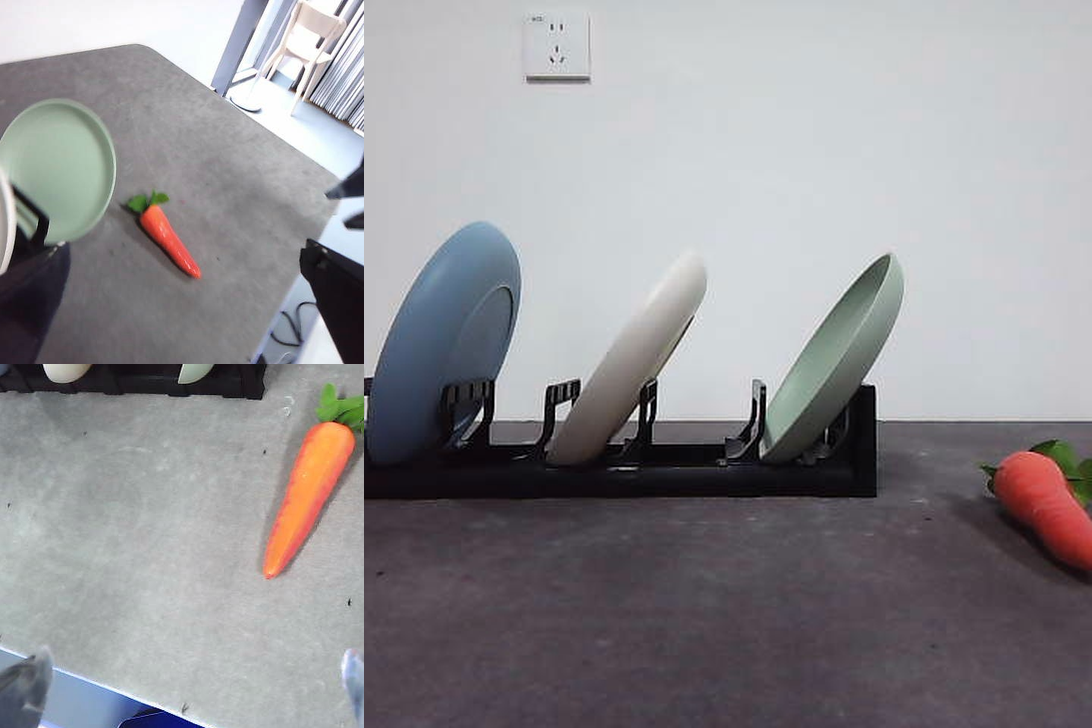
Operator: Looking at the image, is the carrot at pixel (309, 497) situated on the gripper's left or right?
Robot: right
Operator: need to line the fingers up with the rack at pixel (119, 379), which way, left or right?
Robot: left
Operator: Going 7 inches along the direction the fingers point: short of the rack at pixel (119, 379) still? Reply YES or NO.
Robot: YES
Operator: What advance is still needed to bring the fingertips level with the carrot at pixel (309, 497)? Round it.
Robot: ~9 inches
